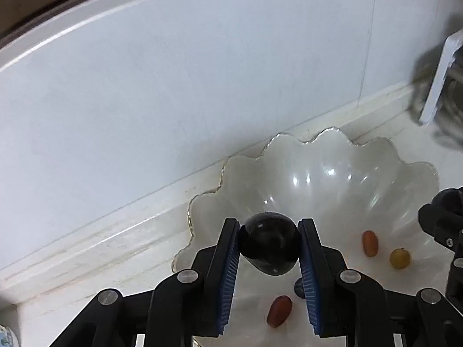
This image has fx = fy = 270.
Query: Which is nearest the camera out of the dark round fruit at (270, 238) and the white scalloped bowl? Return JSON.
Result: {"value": "dark round fruit"}
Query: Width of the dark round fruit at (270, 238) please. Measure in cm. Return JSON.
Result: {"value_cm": 2.8}
